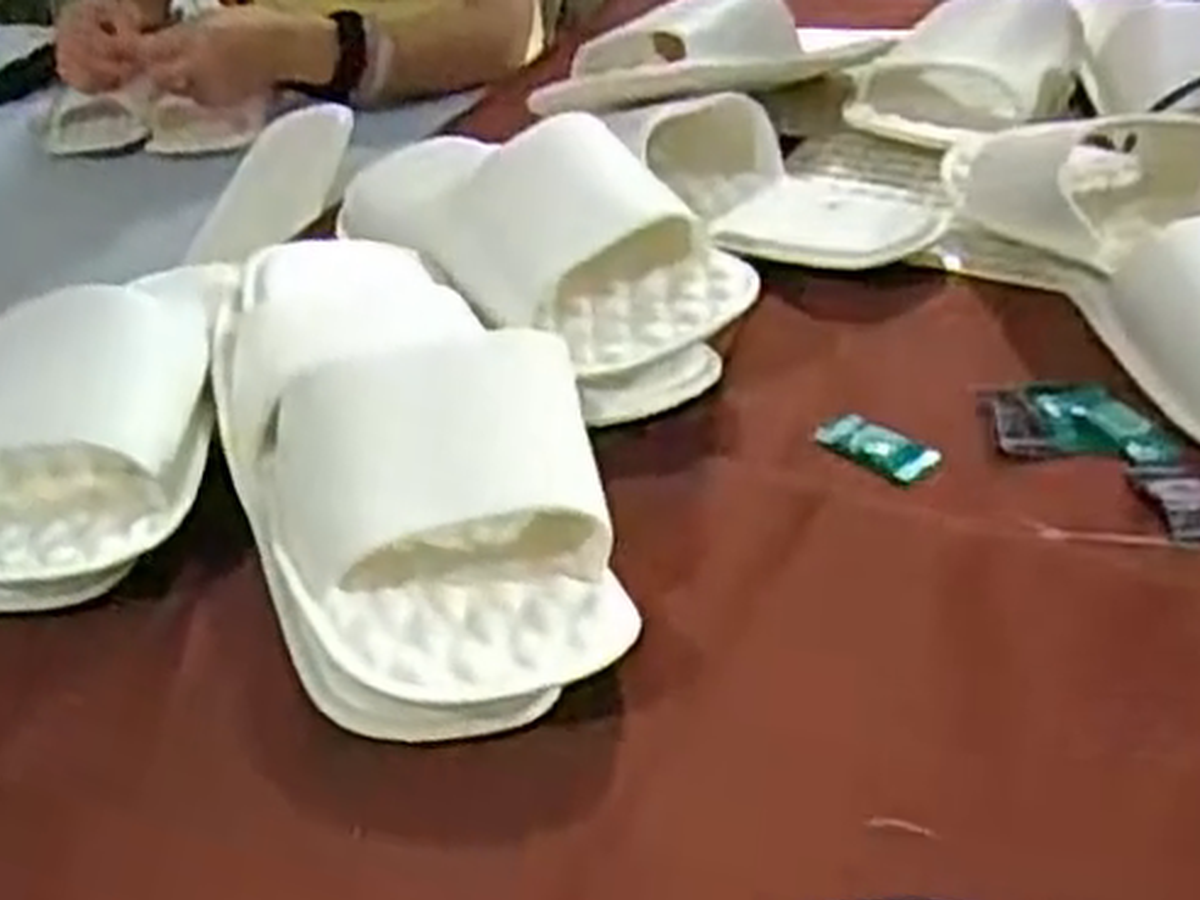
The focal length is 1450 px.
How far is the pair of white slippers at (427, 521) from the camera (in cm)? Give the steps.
Opposite edges: (337, 239), (472, 737)
Actual size ≈ 19.5 cm
Size in the image = √((472 - 337)² + (737 - 239)²) = 516 px
Depth = focal length × actual size / size in the image = 1450 × 19.5 / 516 = 54.8 cm
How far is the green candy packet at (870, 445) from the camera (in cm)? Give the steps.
Opposite edges: (823, 424), (930, 473)
Actual size ≈ 4.5 cm
Size in the image = √((930 - 823)² + (473 - 424)²) = 118 px
Depth = focal length × actual size / size in the image = 1450 × 4.5 / 118 = 55.3 cm
